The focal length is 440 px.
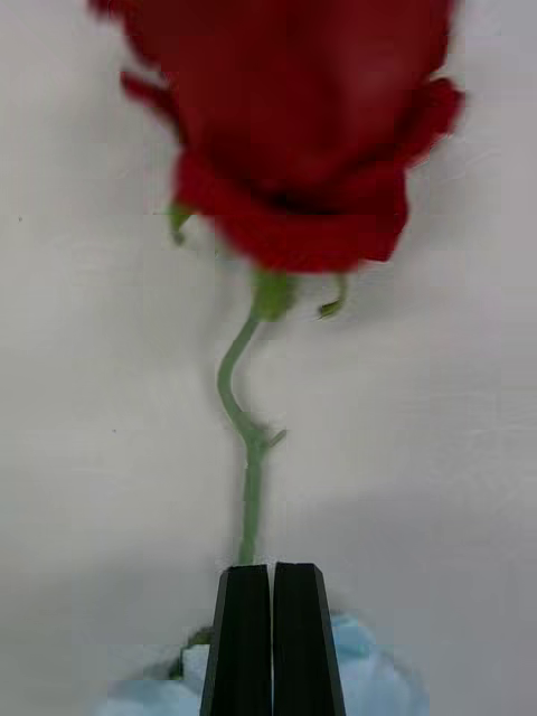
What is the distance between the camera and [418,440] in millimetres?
162

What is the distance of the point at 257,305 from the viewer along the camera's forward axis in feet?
0.49

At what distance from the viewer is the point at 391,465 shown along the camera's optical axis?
0.16 metres

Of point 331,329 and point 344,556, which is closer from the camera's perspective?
point 331,329

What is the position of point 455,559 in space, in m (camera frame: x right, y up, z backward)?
(0.077, -0.080, -0.174)

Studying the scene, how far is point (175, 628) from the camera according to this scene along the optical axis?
0.17 m

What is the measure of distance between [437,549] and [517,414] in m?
0.06

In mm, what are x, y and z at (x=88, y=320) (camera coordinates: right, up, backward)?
(-58, 13, -147)

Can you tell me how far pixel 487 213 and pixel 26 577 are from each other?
0.21m

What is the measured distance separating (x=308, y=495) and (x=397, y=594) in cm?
5.9

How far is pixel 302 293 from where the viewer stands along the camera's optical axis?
0.15 metres

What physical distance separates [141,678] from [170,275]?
0.17m

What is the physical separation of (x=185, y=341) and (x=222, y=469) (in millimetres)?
49

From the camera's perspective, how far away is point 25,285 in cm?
14.3

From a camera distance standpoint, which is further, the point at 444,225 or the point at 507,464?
the point at 507,464

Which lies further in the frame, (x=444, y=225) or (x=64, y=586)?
(x=64, y=586)

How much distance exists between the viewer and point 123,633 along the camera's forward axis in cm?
17.5

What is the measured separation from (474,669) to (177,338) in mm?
189

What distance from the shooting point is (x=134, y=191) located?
0.455 feet

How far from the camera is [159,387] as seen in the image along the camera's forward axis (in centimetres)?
15.3

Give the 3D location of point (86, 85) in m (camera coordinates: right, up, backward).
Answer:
(-0.053, 0.083, -0.131)
